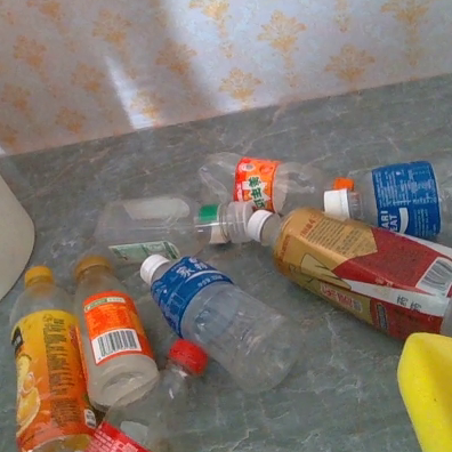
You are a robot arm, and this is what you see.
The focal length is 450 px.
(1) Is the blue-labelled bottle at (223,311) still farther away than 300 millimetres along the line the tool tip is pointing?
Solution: no
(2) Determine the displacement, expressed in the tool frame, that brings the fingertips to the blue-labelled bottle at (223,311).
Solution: Move the gripper 4 centimetres to the right, 16 centimetres down and 20 centimetres forward.
